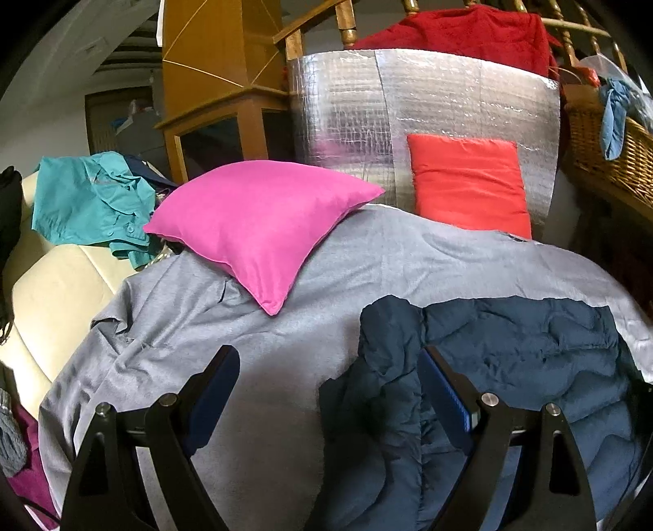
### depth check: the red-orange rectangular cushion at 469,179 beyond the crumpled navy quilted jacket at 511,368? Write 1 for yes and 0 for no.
1

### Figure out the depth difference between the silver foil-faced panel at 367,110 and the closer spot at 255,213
About 325 mm

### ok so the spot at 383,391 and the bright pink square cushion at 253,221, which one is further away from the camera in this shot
The bright pink square cushion at 253,221

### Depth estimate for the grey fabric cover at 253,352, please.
About 328 mm

